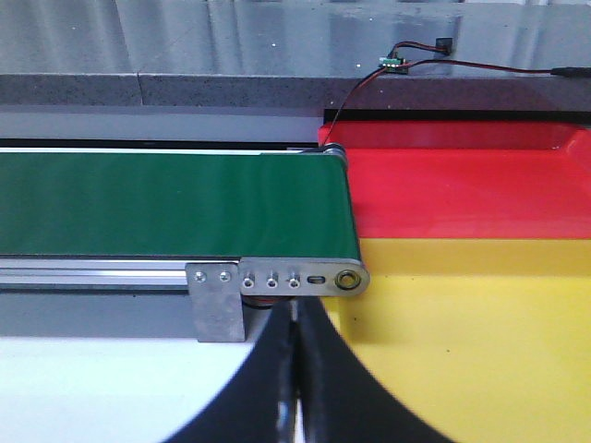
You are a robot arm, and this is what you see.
So how far away from us is the surface at (342, 246) in this picture?
A: 0.594 m
B: 0.295 m
Answer: B
Measure how far the surface at (342, 246) and the surface at (109, 340) are from each other.
A: 0.353 m
B: 0.176 m
C: 0.088 m
Answer: B
Does the surface at (534, 330) lie beyond 0.2 m of the camera?
A: No
B: Yes
Answer: B
The surface at (392, 259) from the surface at (102, 323), distance?
A: 0.844 m
B: 0.353 m
C: 0.229 m
D: 0.546 m
Answer: C
Less than 0.2 m from the camera: is that where the surface at (82, 419) is?
A: No
B: Yes
Answer: A
Which one is more distant from the lens: the surface at (392, 259) or the surface at (109, 340)?
A: the surface at (109, 340)
B: the surface at (392, 259)
Answer: B
camera to the surface at (102, 323) longer than camera to the surface at (307, 395)?
A: No
B: Yes
Answer: B
